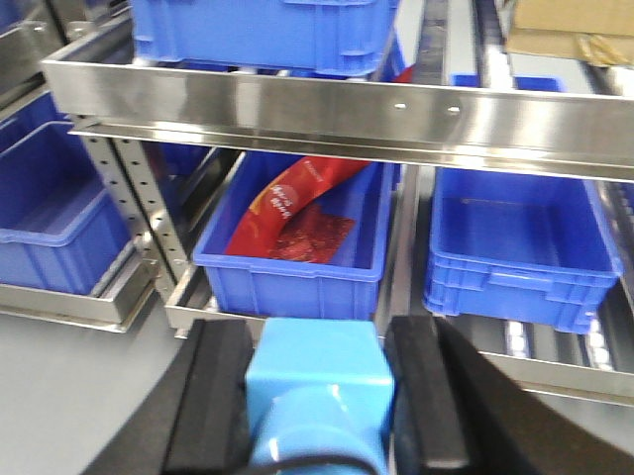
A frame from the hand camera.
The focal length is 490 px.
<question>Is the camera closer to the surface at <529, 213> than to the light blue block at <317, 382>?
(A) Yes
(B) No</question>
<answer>(B) No</answer>
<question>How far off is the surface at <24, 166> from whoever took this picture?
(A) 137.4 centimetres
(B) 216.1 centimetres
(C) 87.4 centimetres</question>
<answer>(A) 137.4 centimetres</answer>
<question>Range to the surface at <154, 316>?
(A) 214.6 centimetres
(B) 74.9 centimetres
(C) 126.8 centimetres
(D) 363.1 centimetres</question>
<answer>(C) 126.8 centimetres</answer>
